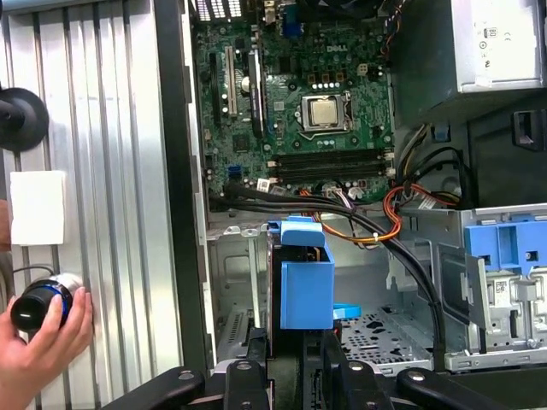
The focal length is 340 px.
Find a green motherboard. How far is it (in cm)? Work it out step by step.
Location: (321, 137)
Endpoints: (293, 36), (295, 189)
Apparent size = sqrt((295 - 293)**2 + (189 - 36)**2) = 153 px
True size ~ 19.8 cm
Depth = focal length * true size / apparent size = 340 * 19.8 / 153 = 44.0 cm
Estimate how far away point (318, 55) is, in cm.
43.5
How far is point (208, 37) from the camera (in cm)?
43.2
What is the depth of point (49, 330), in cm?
39.2
